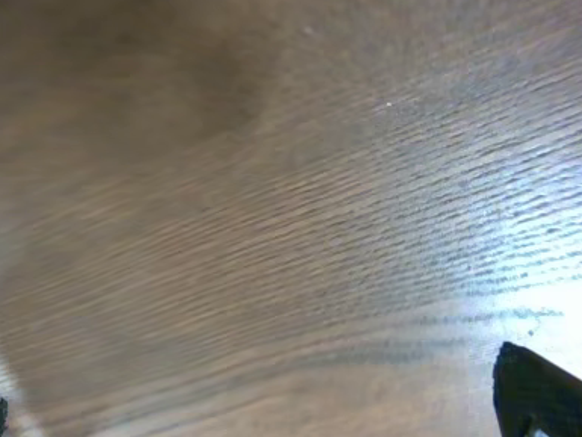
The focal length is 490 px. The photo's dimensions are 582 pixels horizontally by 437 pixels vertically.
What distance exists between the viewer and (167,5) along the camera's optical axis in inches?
5.47

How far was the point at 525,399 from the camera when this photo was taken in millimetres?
86

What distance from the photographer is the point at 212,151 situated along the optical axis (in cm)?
15.7

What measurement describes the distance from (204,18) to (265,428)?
0.522ft

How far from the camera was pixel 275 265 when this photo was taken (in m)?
0.175

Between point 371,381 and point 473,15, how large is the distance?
13.2 centimetres

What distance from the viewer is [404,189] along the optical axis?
0.542ft

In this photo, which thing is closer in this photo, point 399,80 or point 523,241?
point 399,80

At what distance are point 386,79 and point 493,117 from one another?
35 mm

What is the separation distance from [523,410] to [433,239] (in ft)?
0.296

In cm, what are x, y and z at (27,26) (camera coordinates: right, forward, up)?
(-8.1, 13.9, 5.9)

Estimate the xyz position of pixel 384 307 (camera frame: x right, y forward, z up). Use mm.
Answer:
(32, 183, -32)

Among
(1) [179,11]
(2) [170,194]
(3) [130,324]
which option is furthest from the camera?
(3) [130,324]

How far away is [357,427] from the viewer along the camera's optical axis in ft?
0.671

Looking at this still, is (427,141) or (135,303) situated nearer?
(427,141)

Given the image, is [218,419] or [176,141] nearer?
[176,141]

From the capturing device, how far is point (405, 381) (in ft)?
0.643

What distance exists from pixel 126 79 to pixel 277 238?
0.238 feet

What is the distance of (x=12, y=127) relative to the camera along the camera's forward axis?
151 millimetres

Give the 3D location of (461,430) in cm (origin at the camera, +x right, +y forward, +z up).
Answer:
(6.6, 20.6, -8.3)

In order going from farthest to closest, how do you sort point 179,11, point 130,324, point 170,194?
point 130,324 > point 170,194 > point 179,11

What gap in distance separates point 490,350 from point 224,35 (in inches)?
5.71

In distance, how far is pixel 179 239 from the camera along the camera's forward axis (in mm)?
169
